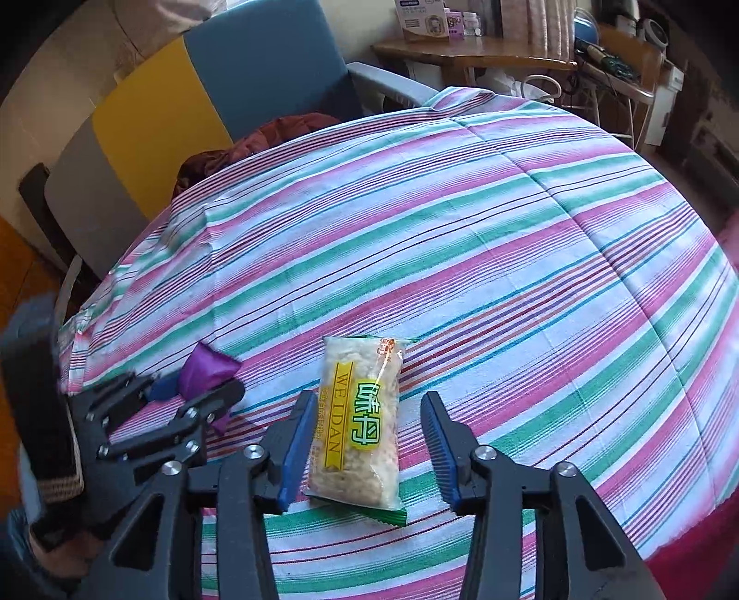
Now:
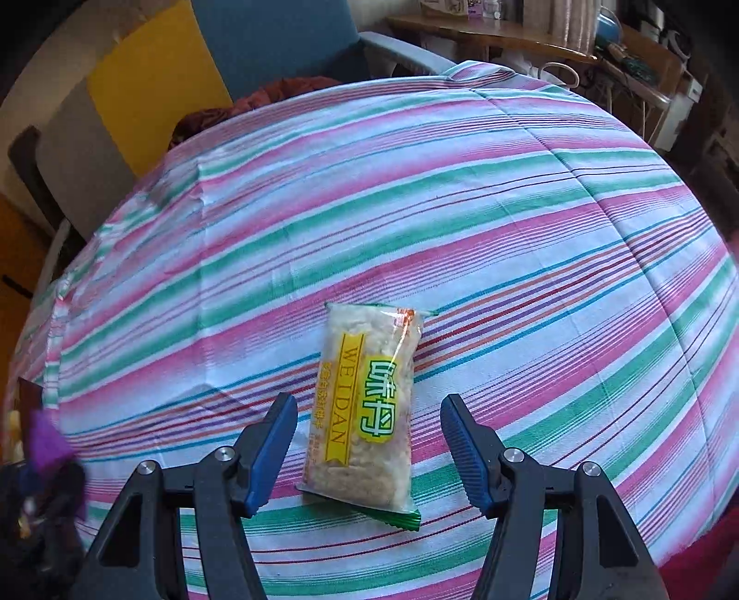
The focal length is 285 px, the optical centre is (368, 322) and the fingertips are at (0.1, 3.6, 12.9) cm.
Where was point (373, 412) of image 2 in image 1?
[361, 425]
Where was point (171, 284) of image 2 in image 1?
[187, 323]
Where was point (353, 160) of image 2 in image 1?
[344, 203]
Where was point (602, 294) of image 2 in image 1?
[575, 307]
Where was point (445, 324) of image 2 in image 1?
[425, 349]
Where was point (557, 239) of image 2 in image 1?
[531, 260]
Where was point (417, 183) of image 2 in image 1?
[401, 221]
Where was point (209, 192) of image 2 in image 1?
[216, 237]
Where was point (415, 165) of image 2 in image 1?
[400, 204]
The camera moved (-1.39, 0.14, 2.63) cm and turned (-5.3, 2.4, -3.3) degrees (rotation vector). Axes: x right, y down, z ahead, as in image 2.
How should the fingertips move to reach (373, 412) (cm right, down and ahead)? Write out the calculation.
In image 1: (361, 425)
Lens distortion: small
With the camera's turn undone = (361, 425) rotated by (5.3, -2.4, 3.3) degrees = (344, 395)
Parallax in x = 344 − 373 = -29 px
Pixels from centre = 344 − 368 = -24 px
Depth = (focal length × move right − pixels from centre × move ahead) / parallax = (285 × (-1.39) − (-24) × 2.63) / (-29) = (-396.15 − (-63.12)) / (-29) = -333.03 / (-29) = 11.5 cm
Right of the camera ≈ 0.2 cm
Down from the camera ≈ 3.8 cm
From the fingertips = (right, down, depth) − fingertips = (0.2, 3.8, 11.5) − (0.1, 3.6, 12.9) = (0.1, 0.2, -1.4) cm
Between the fingers? yes
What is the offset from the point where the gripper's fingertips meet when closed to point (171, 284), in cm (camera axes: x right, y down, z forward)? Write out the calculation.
In image 1: (187, 323)
Lens distortion: too large to triangulate
Depth by eye ≈ 20.0 cm
Right of the camera ≈ -16.9 cm
Down from the camera ≈ -3.3 cm
From the fingertips = (right, down, depth) − fingertips = (-16.9, -3.3, 20.0) − (0.1, 3.6, 12.9) = (-17.0, -6.9, 7.1) cm
Between the fingers? no
